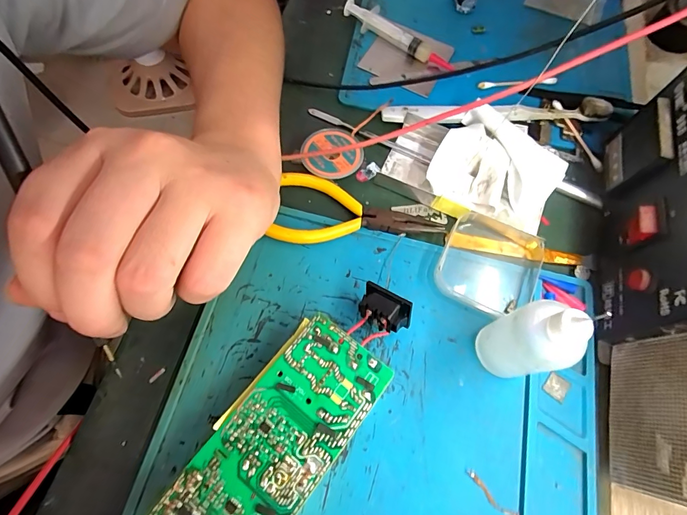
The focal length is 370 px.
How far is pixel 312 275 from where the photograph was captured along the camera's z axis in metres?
0.252

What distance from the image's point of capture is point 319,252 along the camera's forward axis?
0.259 metres

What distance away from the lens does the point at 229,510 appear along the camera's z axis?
180 millimetres

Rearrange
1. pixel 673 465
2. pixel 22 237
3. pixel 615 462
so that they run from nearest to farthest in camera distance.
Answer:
pixel 22 237
pixel 673 465
pixel 615 462

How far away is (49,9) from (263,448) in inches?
10.55

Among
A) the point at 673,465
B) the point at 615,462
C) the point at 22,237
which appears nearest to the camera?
the point at 22,237

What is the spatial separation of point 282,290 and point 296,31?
0.249m

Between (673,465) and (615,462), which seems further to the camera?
(615,462)

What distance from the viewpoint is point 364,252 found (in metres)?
0.260

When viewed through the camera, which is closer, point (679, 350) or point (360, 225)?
point (679, 350)

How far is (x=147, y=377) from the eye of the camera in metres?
0.223

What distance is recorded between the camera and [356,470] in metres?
0.211

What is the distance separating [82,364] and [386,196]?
1.156 ft

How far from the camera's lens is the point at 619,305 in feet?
0.755

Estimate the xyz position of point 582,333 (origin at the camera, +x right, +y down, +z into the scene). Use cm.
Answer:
(10.8, 3.4, 17.0)

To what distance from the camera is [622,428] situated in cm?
21.0

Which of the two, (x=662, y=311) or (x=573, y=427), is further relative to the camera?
(x=573, y=427)

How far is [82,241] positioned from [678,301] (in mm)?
266

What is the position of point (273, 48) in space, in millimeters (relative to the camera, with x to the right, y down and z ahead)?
(-50, -149, 267)

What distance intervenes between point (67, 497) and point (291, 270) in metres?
0.171

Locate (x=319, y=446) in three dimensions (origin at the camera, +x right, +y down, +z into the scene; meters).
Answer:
(-0.012, 0.098, 0.194)

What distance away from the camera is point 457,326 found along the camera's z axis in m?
0.245

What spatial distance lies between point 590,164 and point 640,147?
0.057 m
